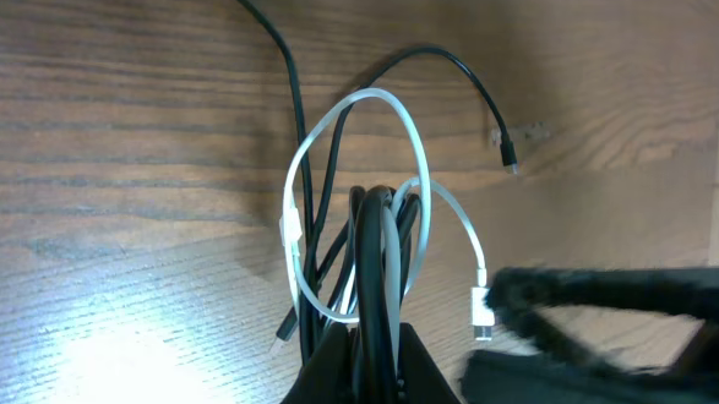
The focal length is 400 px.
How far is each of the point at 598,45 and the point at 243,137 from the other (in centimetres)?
38.9

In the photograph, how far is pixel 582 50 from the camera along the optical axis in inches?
15.54

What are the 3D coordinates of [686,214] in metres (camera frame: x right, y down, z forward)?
(0.501, 0.020, 0.586)

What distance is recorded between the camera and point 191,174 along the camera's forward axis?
215 mm

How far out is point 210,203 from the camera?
22.2 cm

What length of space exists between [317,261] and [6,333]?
15.4 cm

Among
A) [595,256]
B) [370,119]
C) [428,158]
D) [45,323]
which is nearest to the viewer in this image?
[45,323]

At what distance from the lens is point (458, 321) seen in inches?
13.33

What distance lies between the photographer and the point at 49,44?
0.589 ft

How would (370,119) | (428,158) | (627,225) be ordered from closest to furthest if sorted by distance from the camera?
(370,119) → (428,158) → (627,225)

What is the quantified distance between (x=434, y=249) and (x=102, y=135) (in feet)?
0.752

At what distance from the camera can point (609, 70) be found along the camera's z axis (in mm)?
425

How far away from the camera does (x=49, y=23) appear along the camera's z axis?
0.179 metres

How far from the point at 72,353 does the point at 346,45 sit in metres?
0.225

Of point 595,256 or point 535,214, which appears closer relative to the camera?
point 535,214

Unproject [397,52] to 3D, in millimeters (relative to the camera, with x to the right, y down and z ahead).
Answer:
(27, -105, 277)

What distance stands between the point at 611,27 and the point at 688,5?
0.206 m

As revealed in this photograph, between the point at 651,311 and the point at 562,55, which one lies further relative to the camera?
the point at 562,55

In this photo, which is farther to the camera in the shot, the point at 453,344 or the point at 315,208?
the point at 453,344

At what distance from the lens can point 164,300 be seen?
0.215 m

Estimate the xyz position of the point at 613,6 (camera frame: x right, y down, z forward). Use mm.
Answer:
(273, -210, 416)

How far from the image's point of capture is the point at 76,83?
0.609ft

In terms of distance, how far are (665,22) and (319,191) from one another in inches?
20.44
